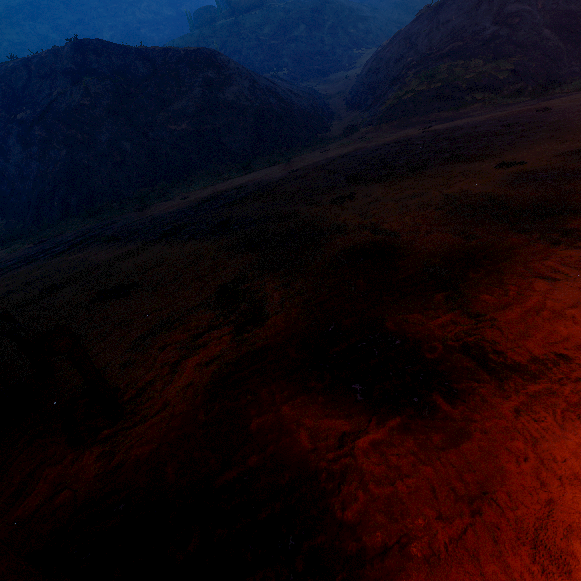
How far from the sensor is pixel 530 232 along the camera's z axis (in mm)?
3969

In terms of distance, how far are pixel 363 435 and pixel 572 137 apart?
9.29 metres

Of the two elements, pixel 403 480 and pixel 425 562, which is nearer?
pixel 425 562

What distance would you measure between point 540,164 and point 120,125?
26286 millimetres

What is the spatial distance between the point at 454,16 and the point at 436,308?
31845mm

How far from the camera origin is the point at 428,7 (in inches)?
1077

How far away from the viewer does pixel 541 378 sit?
2.19m

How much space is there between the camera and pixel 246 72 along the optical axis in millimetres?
27924

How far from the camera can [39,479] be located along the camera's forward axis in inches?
103

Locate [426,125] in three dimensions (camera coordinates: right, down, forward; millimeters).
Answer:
(7568, -9198, 17392)

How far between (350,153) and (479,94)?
372 inches

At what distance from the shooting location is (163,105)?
944 inches

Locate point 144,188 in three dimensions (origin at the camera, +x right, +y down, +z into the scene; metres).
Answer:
(-9.83, -6.93, 21.59)

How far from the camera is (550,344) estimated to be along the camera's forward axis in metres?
2.43

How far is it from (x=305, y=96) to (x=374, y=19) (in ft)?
129

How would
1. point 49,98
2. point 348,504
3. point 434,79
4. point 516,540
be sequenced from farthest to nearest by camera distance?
point 49,98, point 434,79, point 348,504, point 516,540

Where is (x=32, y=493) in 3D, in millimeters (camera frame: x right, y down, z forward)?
(-1947, 1528, 2498)

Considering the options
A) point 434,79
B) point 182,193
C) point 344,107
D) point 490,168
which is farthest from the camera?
point 344,107

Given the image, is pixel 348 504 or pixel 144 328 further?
pixel 144 328

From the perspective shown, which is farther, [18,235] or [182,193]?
[18,235]

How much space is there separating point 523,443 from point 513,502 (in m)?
0.37

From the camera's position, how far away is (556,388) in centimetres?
209

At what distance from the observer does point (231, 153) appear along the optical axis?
23644 mm
